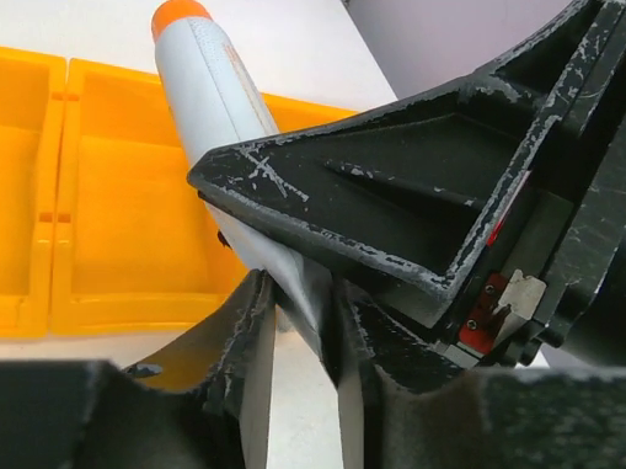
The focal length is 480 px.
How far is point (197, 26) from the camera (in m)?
0.186
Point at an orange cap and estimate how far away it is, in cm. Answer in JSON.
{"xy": [176, 9], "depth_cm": 19.4}
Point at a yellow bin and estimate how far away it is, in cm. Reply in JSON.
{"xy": [59, 222], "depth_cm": 27.4}
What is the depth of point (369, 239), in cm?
11.4
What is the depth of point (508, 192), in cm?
10.3
